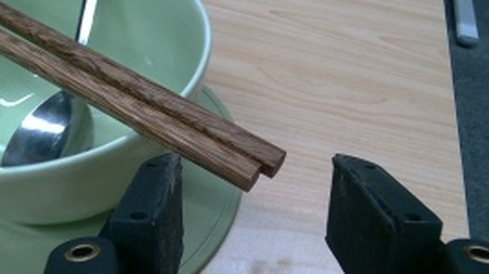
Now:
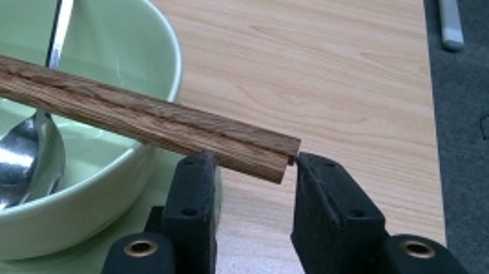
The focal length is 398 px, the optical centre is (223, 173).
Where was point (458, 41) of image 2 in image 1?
[473, 36]
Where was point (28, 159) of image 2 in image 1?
[59, 128]
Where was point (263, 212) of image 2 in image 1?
[286, 187]
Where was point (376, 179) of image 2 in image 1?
[397, 157]
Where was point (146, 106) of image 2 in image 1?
moved
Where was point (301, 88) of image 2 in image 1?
[321, 70]
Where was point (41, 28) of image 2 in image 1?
[69, 6]
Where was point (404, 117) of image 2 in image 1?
[423, 98]
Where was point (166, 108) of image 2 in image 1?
moved
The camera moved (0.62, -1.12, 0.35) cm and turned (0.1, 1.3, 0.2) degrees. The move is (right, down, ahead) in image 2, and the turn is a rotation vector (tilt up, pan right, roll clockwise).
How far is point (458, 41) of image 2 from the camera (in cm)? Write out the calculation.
In image 1: (473, 36)
Lens distortion: small
Corrected for the turn = (473, 36) rotated by (-0.1, -1.3, -0.2) degrees = (460, 38)
Disparity in y = 38 - 41 = -3 px, too small to triangulate
Depth by eye ~ 137.5 cm
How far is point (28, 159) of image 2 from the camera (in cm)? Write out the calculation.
In image 1: (59, 128)
Lens distortion: small
Corrected for the turn = (59, 128) rotated by (-0.1, -1.3, -0.2) degrees = (48, 129)
Disparity in y = 129 - 159 = -30 px
Pixels from centre = 129 - 173 = -44 px
Depth = (focal length * move down - pixels from centre * move ahead) / disparity = (398 * (-1.12) - (-44) * 0.35) / (-30) = (-445.76 - (-15.4)) / (-30) = -430.36 / (-30) = 14.3 cm
